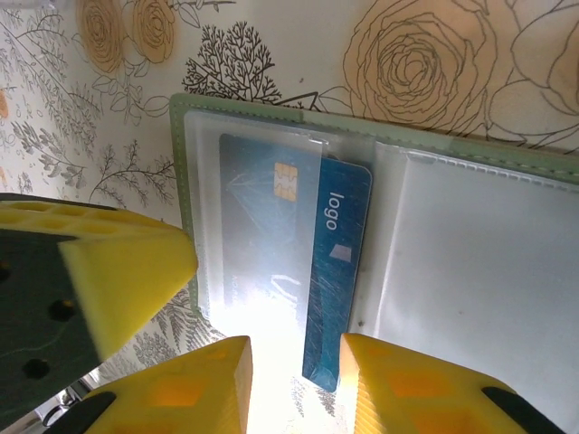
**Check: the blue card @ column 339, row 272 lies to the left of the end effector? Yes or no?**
No

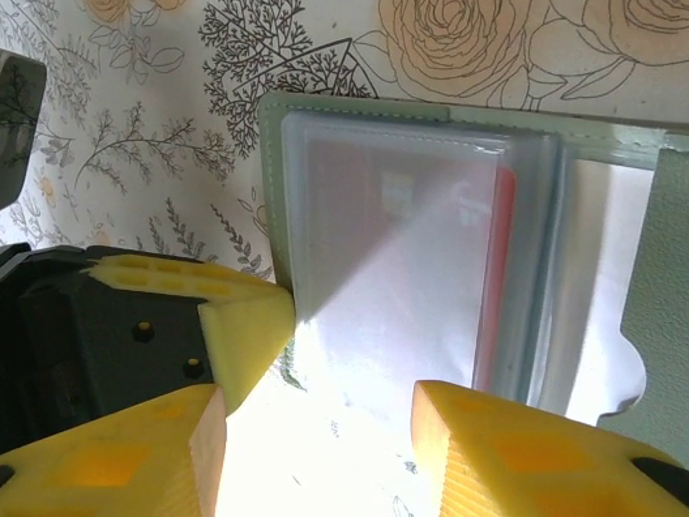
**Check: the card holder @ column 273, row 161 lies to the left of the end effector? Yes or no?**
Yes

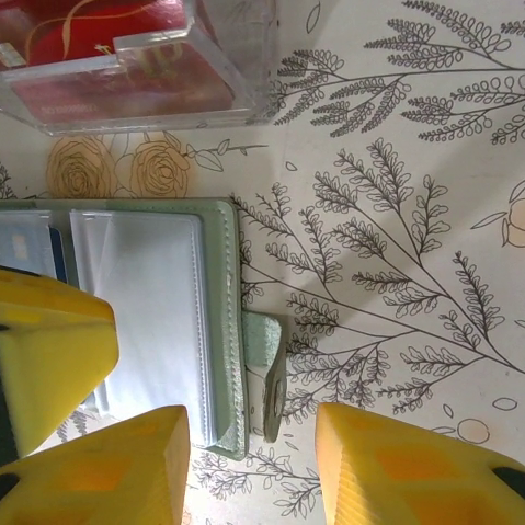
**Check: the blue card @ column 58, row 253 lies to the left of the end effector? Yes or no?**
Yes

